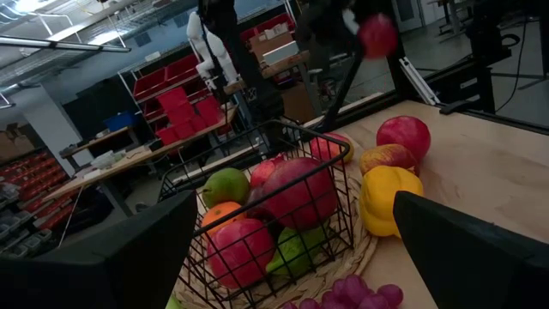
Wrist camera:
Which way along the image's horizontal axis does the red pomegranate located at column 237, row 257 need to go to meet the basket located at column 327, row 256? Select left or right.
A) left B) right
B) right

In comparison with the basket located at column 327, row 256, is the green pear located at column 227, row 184 positioned left or right in the photo?
A) right B) left
B) left

Is 240 millimetres of forward travel too little to carry the fingertips to the point where they line up with the green pear?
A) Yes B) No
A) Yes

Which vertical direction in the image leads the gripper toward the basket located at column 327, row 256?
A) up B) down
B) down

The green pear is fixed in place. Closer to the camera or farther from it: which way does the red pomegranate have to go to reach it?
A) farther B) closer
A) farther

